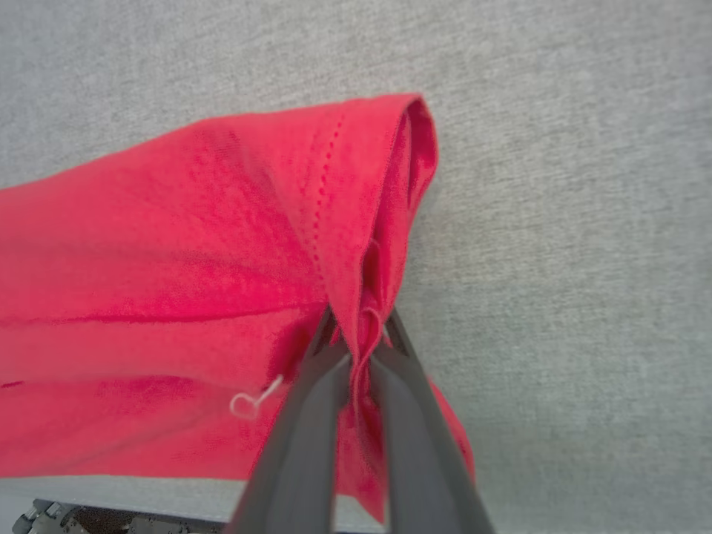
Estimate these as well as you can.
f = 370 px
The depth of the spot at (708, 411) is 10.2 cm.
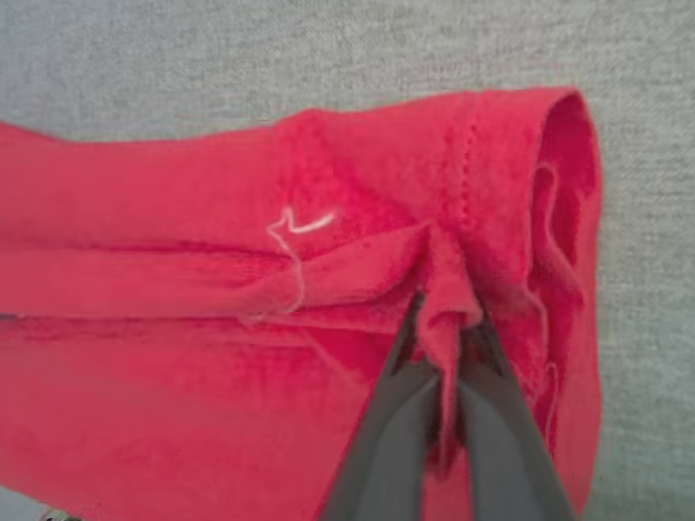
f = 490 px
The depth of the spot at (623, 506) is 9.2 cm.
